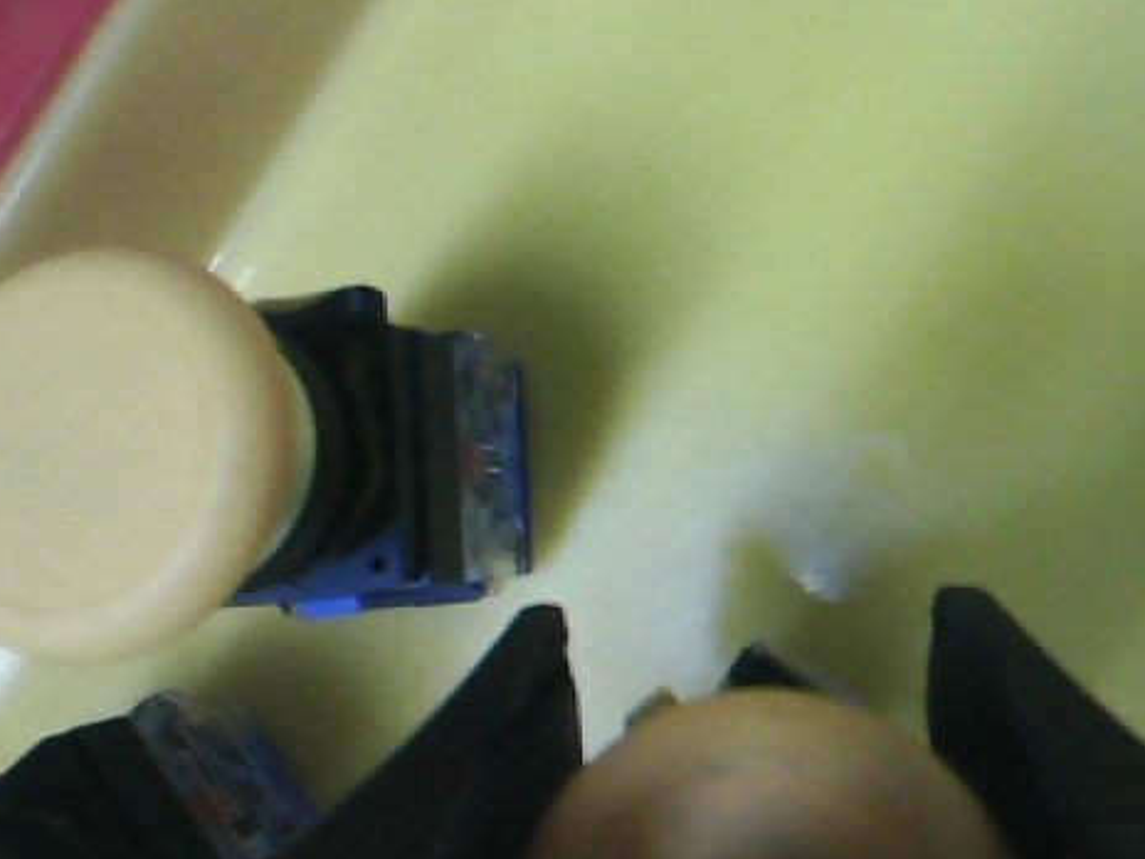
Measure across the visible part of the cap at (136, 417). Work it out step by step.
Physical size ≈ 3.7 cm
Edge pixels: (136, 253), (136, 647)
Apparent size = 647 − 253 = 394 px
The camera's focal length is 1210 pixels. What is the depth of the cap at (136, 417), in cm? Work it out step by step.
Distance from the camera = focal length × physical size ÷ apparent size = 1210 × 3.7 ÷ 394 = 11.4 cm
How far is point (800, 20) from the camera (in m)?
0.190
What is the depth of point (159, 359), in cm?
11.3
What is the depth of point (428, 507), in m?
0.152
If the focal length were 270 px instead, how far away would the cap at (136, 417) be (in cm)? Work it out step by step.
Distance from the camera = focal length × physical size ÷ apparent size = 270 × 3.7 ÷ 394 = 2.5 cm
